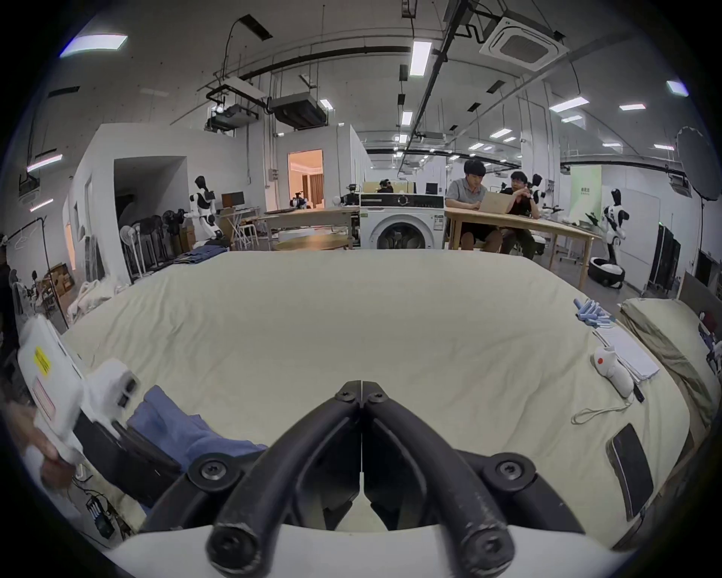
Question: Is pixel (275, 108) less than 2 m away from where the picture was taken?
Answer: no

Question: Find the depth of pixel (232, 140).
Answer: 4.35 m

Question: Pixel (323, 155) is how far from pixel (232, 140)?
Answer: 2.76 m

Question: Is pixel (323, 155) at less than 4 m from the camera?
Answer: no

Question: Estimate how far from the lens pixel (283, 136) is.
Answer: 5.15 m

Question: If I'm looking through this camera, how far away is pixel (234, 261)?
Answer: 0.91 m

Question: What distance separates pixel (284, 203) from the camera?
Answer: 6.02 m

